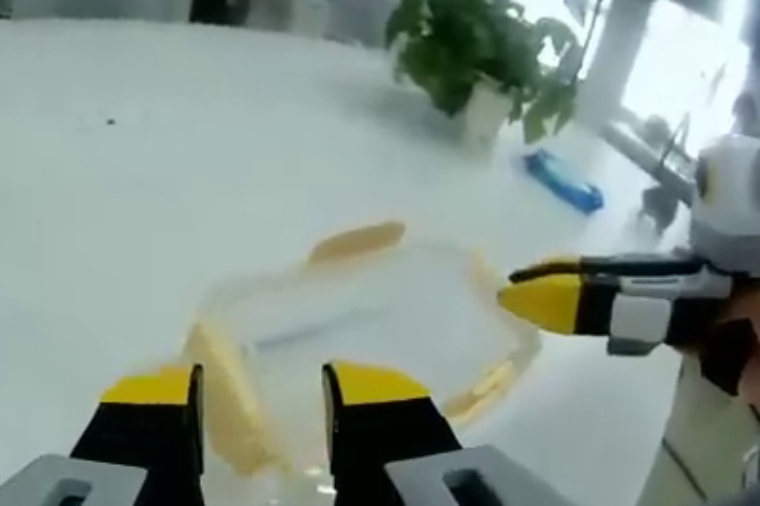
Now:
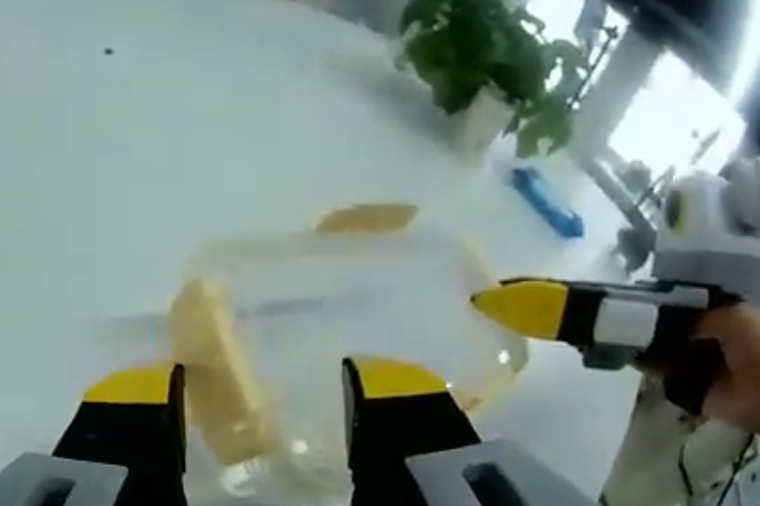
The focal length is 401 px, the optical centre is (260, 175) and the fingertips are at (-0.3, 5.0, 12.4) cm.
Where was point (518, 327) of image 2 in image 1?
[534, 321]
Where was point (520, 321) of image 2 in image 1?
[536, 316]
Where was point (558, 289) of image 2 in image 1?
[571, 285]
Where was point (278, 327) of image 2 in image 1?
[284, 356]
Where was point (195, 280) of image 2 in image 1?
[199, 322]
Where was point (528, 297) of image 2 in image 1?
[540, 294]
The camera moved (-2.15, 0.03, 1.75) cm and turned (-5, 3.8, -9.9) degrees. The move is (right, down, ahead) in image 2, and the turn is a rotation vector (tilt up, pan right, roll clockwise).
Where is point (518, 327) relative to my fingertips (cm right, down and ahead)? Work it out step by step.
In image 1: (534, 321)
Lens distortion: too large to triangulate
Depth by eye: about 15.3 cm
Right of the camera: about 12.4 cm
Down from the camera: about 7.3 cm
Offset = (right, down, depth) - fingertips = (12.4, 7.3, 15.3) - (-0.3, 5.0, 12.4) = (12.7, 2.3, 2.9) cm
Would closing now pinch that exact spot? no
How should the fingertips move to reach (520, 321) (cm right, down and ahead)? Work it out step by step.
In image 1: (536, 316)
Lens distortion: too large to triangulate
Depth by eye: about 15.3 cm
Right of the camera: about 12.5 cm
Down from the camera: about 7.0 cm
Offset = (right, down, depth) - fingertips = (12.5, 7.0, 15.3) - (-0.3, 5.0, 12.4) = (12.8, 2.0, 2.9) cm
Would closing now pinch that exact spot? no
